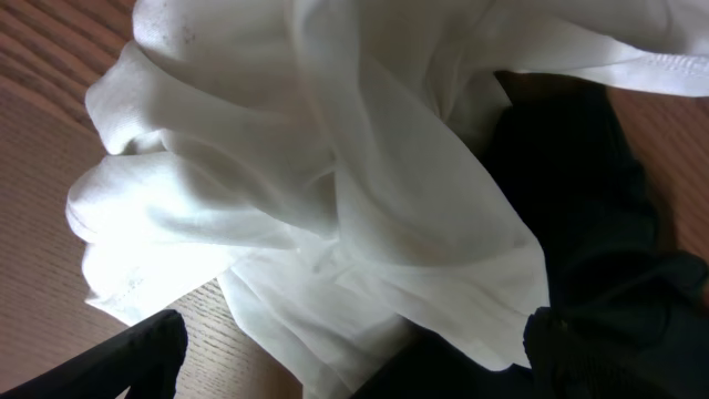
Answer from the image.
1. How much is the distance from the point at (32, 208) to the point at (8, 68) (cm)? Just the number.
6.4
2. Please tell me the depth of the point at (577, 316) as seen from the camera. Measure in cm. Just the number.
17.8
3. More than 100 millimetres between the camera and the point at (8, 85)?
yes
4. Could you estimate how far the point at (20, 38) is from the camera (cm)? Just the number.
14.9
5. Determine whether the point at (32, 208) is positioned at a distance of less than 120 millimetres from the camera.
no
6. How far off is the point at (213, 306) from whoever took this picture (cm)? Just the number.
20.1
